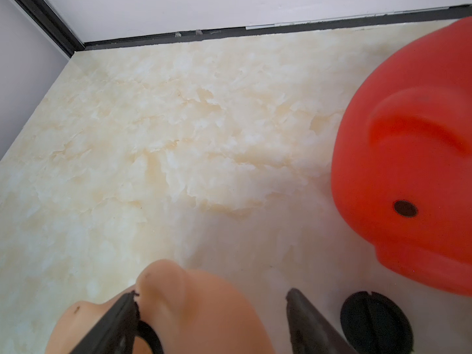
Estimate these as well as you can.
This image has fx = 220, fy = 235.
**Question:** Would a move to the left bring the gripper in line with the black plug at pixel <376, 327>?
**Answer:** No.

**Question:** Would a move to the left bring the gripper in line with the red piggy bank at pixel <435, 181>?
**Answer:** No.

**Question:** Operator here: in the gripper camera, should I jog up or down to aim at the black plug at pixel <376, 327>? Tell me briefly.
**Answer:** Move the hand down.

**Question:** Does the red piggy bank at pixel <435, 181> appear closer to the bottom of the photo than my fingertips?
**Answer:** No.

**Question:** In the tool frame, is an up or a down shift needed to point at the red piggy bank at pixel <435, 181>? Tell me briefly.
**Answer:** Go up.

